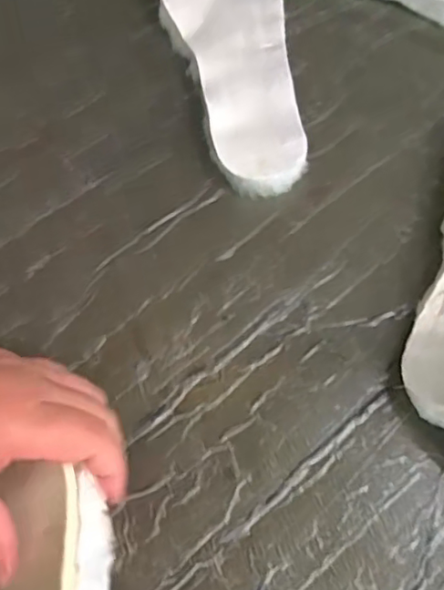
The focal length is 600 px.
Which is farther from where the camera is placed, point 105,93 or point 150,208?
point 105,93

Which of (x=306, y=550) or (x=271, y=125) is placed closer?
(x=306, y=550)

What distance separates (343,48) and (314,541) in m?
0.38

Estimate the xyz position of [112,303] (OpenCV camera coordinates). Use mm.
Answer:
(-70, 6, 387)

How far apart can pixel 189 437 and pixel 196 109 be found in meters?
0.25

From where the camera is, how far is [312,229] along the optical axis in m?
0.41

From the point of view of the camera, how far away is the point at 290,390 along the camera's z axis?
0.36 m

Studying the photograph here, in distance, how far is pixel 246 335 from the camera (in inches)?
14.76

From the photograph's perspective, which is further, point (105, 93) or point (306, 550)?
point (105, 93)

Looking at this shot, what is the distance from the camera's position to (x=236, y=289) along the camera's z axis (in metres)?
0.39

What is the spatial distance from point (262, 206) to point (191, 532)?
21.7 cm

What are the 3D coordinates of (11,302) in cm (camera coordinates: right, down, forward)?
(-13.6, 0.5, 38.9)

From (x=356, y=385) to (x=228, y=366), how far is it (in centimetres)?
7.7

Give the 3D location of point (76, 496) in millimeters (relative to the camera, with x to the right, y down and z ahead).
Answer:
(-65, 90, 266)

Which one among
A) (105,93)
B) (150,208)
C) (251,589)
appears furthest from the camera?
(105,93)

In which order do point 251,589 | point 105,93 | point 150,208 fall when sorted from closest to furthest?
1. point 251,589
2. point 150,208
3. point 105,93

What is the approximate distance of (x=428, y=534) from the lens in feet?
1.04

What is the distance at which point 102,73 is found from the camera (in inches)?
19.14

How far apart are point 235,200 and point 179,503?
0.21 metres

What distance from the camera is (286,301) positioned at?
1.264 feet

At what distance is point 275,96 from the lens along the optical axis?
1.457 ft

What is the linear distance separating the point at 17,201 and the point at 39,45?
16.7 cm

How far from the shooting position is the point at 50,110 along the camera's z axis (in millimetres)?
468
